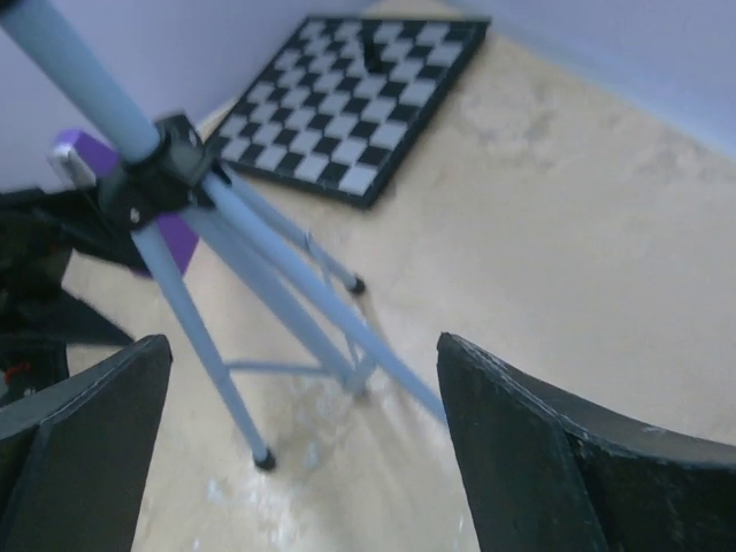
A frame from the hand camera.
Looking at this photo directly, which side of the picture is the tripod leg at (150, 242) on, right or left?
Left.
Should a rope on the stand at (170, 178) be pulled leftwards to centre it in the frame?
No.
Which image half, left or right, should the arm drop a lid in so it is on the other side from the part of the stand at (170, 178)?
Right.
